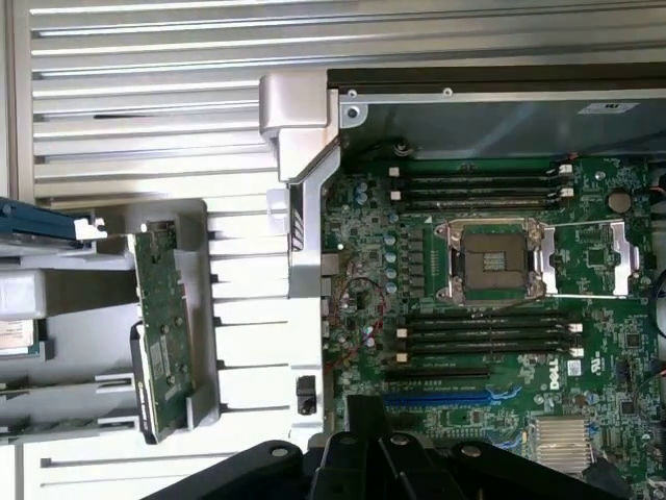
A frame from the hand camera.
1. What's the distance to the spot at (461, 35) from the camera position, in centimetres?
~38.5 centimeters
2. Any idea how far the spot at (132, 247) is from the spot at (501, 40), in centimetres?
~37.3 centimeters
3. How far away from the viewer does the spot at (501, 40) sit, in centimetres?
~38.5 centimeters
4. I'm wondering how far the spot at (461, 35) is from the spot at (156, 264). (in centimetres)
~34.2 centimeters
